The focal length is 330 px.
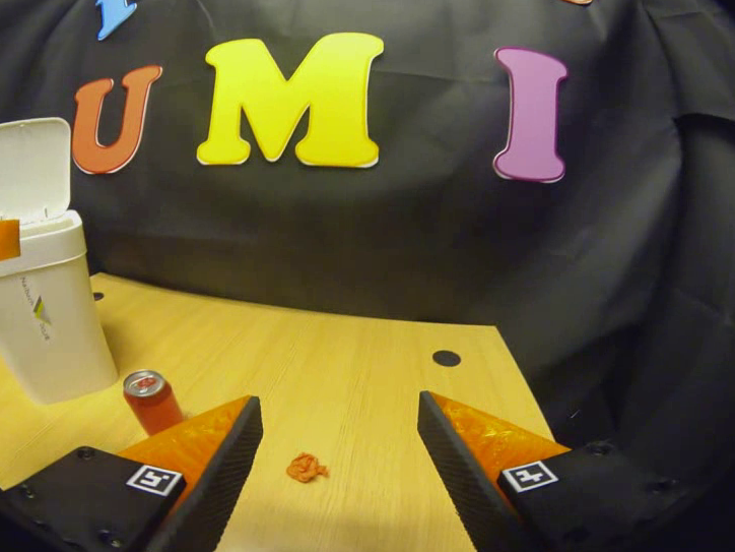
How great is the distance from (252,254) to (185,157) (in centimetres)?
27.9

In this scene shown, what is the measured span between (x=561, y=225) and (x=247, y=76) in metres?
0.713

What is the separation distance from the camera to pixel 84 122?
49.3cm

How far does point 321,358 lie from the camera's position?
56.0 centimetres

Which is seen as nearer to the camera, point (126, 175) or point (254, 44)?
point (254, 44)

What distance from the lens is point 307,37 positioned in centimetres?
45.5

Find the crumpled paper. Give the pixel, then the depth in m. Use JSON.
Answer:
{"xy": [306, 468], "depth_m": 0.324}

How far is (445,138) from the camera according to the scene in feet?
1.716

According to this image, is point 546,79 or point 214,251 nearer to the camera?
point 546,79

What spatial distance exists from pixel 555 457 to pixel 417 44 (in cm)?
67.0

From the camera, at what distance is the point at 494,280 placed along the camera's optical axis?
0.642m

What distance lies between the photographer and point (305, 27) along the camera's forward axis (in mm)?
448

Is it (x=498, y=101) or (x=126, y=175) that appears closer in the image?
(x=498, y=101)

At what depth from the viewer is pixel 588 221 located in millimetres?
566

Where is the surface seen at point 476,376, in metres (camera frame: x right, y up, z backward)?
(0.200, -0.208, -0.543)

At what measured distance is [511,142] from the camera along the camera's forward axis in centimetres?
51.5

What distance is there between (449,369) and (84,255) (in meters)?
0.627

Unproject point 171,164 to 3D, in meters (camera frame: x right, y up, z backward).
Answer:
(-0.411, 0.264, -0.555)
